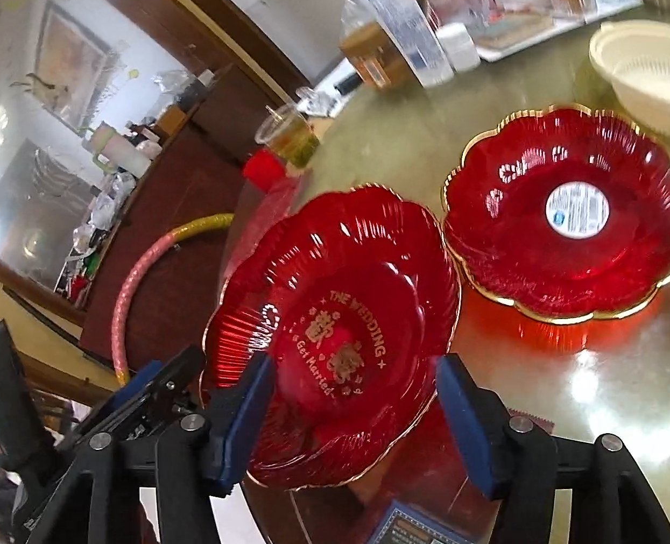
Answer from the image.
Question: Distance of the spot at pixel <286, 117> from the lens?
Answer: 0.424 m.

Question: Please report the distance between the lens and the spot at pixel <350, 56>.
Answer: 0.341 m.

Question: If you stretched a string from the spot at pixel <350, 56> straight to the spot at pixel <219, 345>, how long would it be?
Answer: 0.350 m.

Question: What distance separates the spot at pixel <219, 345> from the camera?
Answer: 0.252 m.

